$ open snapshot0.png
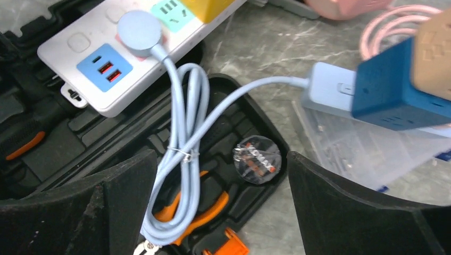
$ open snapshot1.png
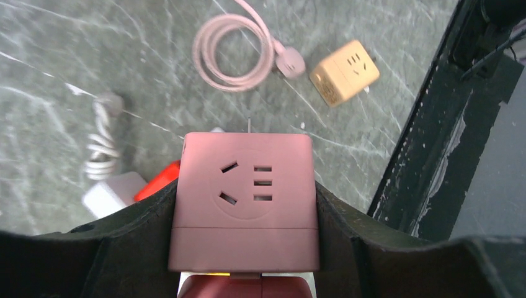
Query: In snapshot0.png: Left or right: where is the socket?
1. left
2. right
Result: 1
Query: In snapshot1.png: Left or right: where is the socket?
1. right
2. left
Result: 1
